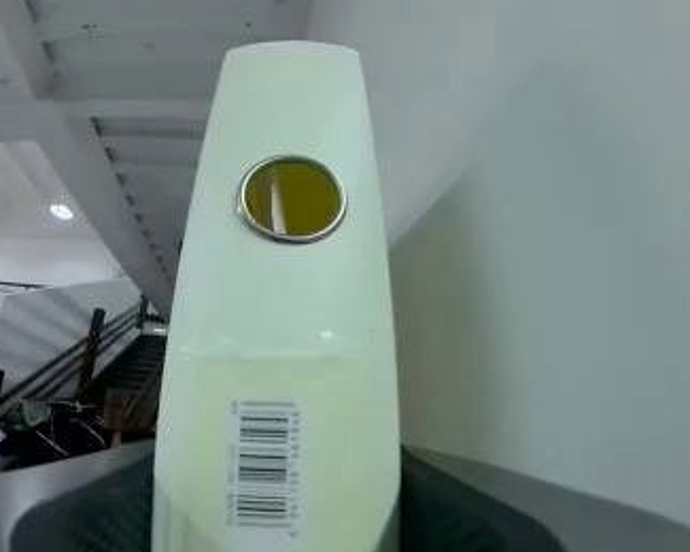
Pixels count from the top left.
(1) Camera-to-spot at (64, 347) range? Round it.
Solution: approx. 3.4 meters
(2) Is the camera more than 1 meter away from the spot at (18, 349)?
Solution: yes
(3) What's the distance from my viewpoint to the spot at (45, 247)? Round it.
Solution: approx. 5.5 meters
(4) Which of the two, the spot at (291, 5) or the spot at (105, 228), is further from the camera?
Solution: the spot at (105, 228)
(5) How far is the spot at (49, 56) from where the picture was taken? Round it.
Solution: approx. 1.0 meters
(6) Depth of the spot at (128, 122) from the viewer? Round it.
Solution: approx. 1.5 meters
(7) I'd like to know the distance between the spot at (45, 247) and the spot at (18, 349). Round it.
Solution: approx. 4.8 meters
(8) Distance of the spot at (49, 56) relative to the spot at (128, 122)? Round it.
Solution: approx. 0.6 meters
